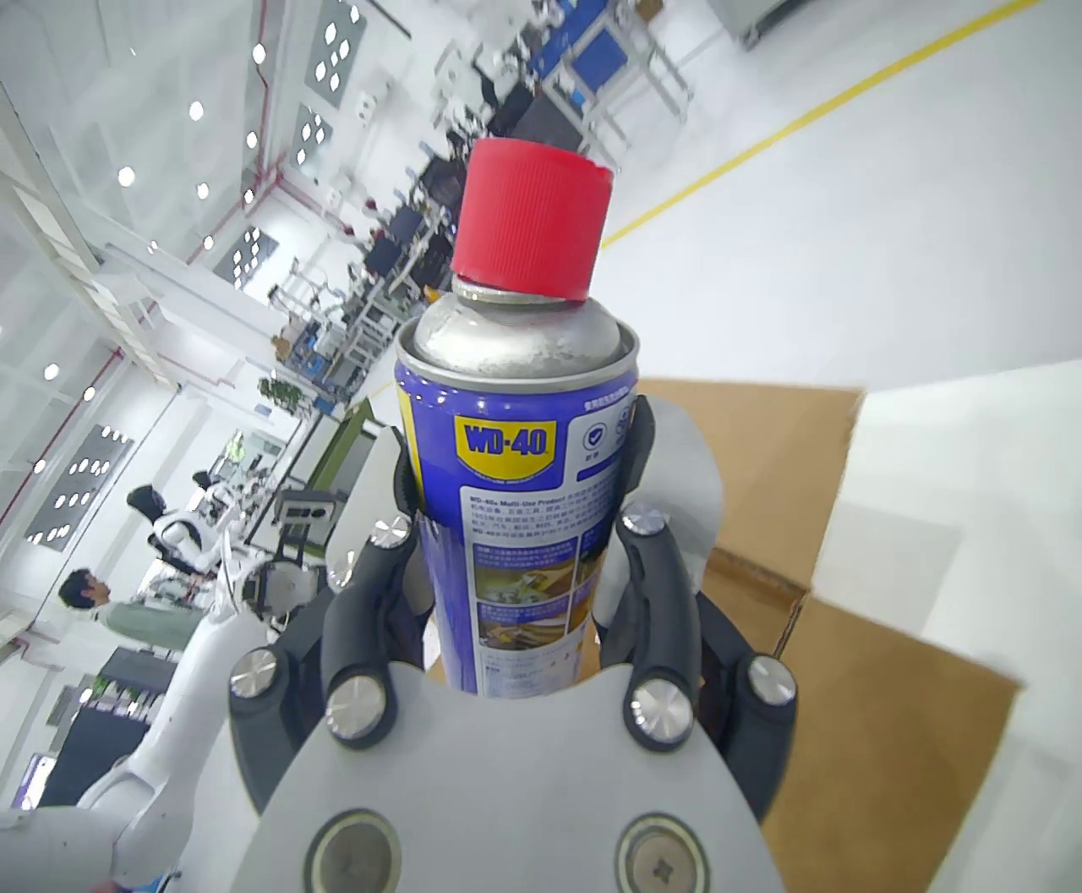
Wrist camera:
<question>Edge to edge, how wide is the red cap, in inches?</question>
<answer>1.2</answer>
<question>Tell me the distance from the viewpoint to the red cap. In inches, please.</question>
<answer>3.1</answer>
